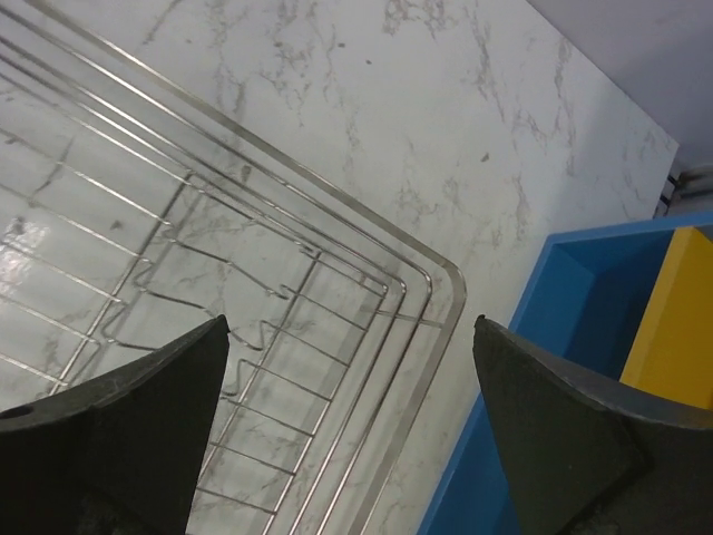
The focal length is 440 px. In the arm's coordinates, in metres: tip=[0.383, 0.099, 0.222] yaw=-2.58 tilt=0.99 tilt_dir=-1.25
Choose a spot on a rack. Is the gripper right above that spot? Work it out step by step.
Rack: pixel (154, 220)
Spot straight below the gripper: (261, 317)
Error right in the picture ≈ -0.080 m
Error up in the picture ≈ 0.073 m
Picture right, in the arm's axes = (cos(yaw), sin(yaw)) = (cos(-2.58), sin(-2.58)) = (-0.846, -0.533)
Picture up, in the arm's axes = (-sin(yaw), cos(yaw)) = (0.533, -0.846)
Move = error right * picture right + error up * picture up = -0.080 * (-0.846, -0.533) + 0.073 * (0.533, -0.846) = (0.107, -0.019) m
Goal = tip + move = (0.383, 0.099) + (0.107, -0.019) = (0.490, 0.080) m
Distance to move = sqrt(0.107^2 + (-0.019)^2) = 0.109 m
Lined up (within 0.02 m)? 0.109 >= 0.02, so no
